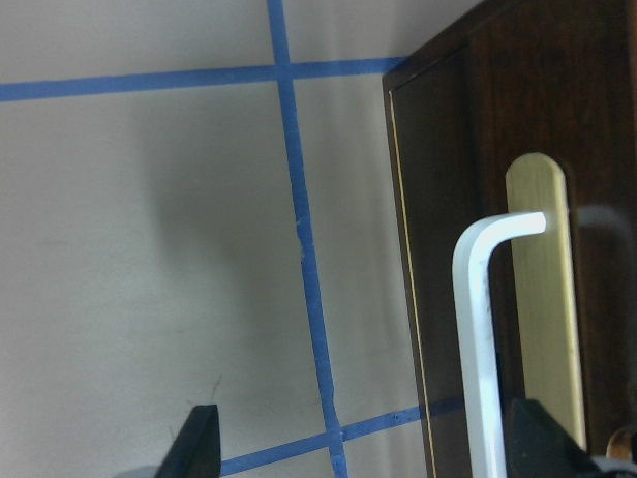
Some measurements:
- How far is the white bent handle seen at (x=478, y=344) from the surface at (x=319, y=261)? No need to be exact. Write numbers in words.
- Fifteen centimetres
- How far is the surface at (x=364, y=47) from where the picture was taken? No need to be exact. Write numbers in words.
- Thirty-one centimetres
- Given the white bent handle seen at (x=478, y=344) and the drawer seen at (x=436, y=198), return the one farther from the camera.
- The drawer
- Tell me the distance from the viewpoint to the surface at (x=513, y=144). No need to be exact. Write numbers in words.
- Twenty centimetres
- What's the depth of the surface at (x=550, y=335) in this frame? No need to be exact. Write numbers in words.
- Nineteen centimetres
